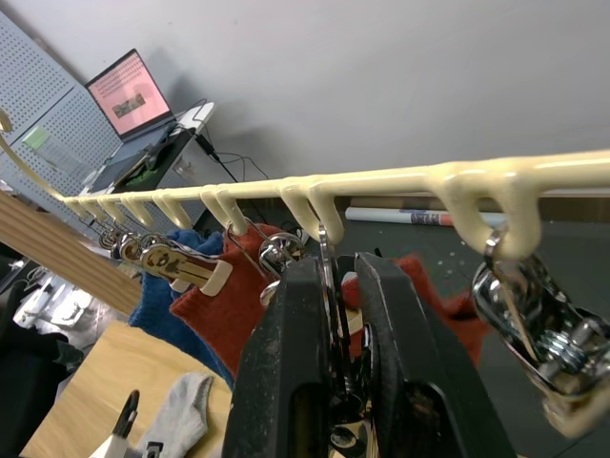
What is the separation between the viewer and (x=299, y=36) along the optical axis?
3.056ft

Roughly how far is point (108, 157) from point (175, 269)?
1.531m

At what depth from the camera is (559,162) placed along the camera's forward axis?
67 mm

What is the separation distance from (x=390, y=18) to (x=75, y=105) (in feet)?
4.167

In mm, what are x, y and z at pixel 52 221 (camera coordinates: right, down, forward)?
(-314, -6, 459)

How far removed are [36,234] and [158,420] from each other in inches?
10.34

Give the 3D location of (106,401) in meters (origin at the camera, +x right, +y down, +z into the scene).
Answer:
(-0.268, 0.235, 0.496)

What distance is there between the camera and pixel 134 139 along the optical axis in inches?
52.73

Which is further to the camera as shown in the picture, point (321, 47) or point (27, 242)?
point (321, 47)

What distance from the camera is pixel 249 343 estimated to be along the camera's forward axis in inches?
2.67

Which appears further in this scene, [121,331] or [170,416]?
[121,331]

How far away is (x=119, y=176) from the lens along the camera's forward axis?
46.38 inches

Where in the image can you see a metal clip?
(328, 285)

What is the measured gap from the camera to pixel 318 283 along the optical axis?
7.9 cm

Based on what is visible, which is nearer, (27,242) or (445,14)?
(27,242)

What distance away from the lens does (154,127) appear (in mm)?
1289

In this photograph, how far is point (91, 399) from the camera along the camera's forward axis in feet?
1.691

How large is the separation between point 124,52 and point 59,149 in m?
0.454
